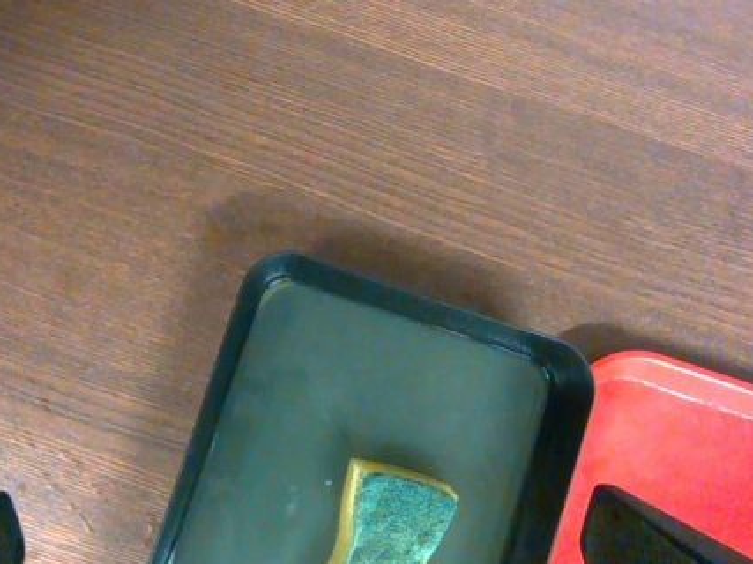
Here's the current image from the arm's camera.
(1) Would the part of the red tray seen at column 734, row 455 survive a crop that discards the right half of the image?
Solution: No.
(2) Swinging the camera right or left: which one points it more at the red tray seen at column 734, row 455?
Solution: Right.
